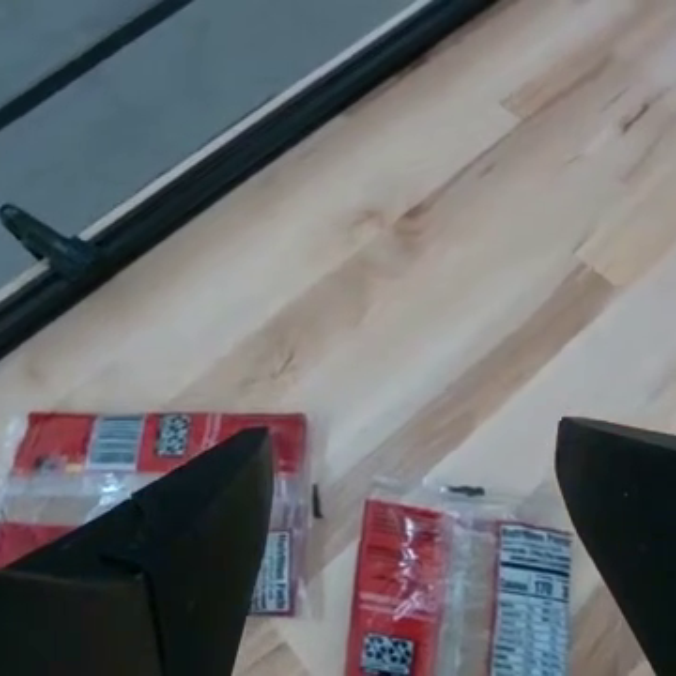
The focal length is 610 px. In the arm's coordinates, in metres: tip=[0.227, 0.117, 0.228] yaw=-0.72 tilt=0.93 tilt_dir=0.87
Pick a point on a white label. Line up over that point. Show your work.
White label: pixel (532, 547)
Going straight down, the gripper lands at: (391, 625)
Error right in the image ≈ 0.069 m
Error up in the image ≈ 0.032 m
Image right, in the arm's axes = (cos(yaw), sin(yaw)) = (cos(-0.72), sin(-0.72)) = (0.752, -0.659)
Image up, in the arm's axes = (-sin(yaw), cos(yaw)) = (0.659, 0.752)
Move = error right · image right + error up · image up = 0.069 · (0.752, -0.659) + 0.032 · (0.659, 0.752) = (0.073, -0.021) m
New position = tip + move = (0.227, 0.117) + (0.073, -0.021) = (0.300, 0.096) m
Distance to move = √(0.073² + (-0.021)²) = 0.076 m
Lined up before the move (within 0.02 m)? 0.076 ≥ 0.02, so no
